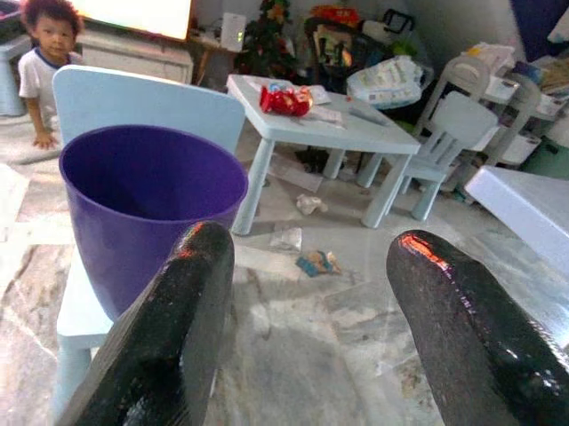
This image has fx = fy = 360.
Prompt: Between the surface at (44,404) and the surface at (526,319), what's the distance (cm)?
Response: 99.1

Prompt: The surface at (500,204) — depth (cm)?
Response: 48.5

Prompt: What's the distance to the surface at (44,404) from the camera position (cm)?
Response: 77.6

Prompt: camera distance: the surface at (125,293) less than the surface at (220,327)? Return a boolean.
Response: false

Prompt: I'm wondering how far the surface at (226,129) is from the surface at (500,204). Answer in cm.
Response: 55.1

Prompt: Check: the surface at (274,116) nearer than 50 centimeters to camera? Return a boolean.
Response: false

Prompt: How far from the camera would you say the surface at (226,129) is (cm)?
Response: 79.4

